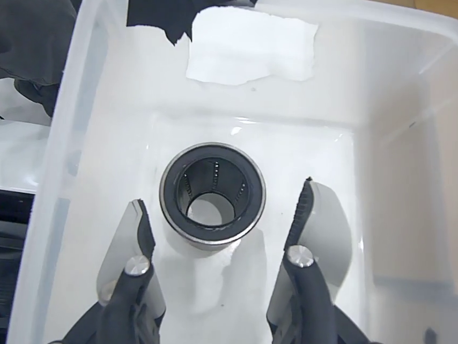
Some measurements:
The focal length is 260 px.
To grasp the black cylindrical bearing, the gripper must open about 5.2 cm.
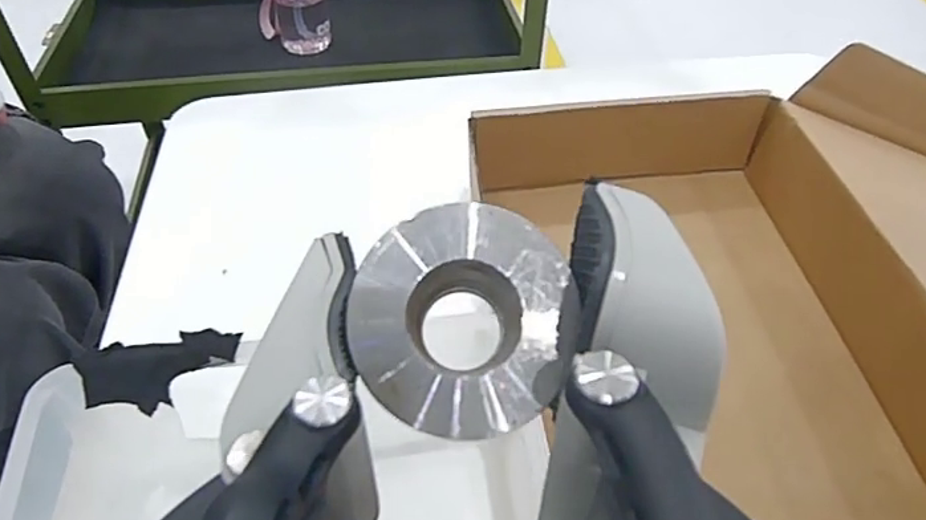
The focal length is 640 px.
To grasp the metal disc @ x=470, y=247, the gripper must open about 3.7 cm.
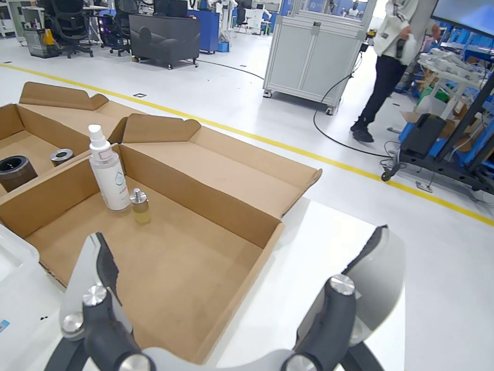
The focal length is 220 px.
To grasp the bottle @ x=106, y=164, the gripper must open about 4.0 cm.
